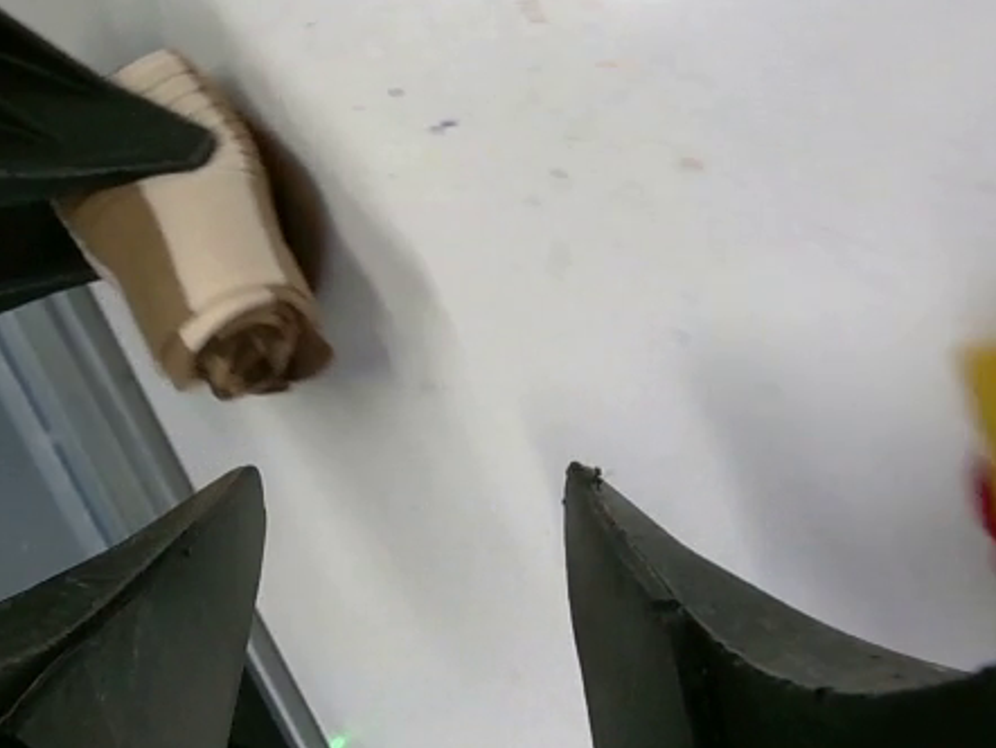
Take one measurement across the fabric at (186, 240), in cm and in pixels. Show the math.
Physical size ≈ 4.6 cm
Opposite edges: (116, 285), (269, 190)
Size in the image = √((269 − 116)² + (285 − 190)²) = 180 px
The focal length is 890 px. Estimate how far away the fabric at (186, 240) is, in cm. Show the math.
Depth = focal length × physical size ÷ size in the image = 890 × 4.6 ÷ 180 = 22.7 cm
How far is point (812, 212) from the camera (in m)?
0.177
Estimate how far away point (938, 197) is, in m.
0.163
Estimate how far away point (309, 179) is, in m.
0.251
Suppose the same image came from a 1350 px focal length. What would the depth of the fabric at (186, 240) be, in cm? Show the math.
Depth = focal length × physical size ÷ size in the image = 1350 × 4.6 ÷ 180 = 34.5 cm
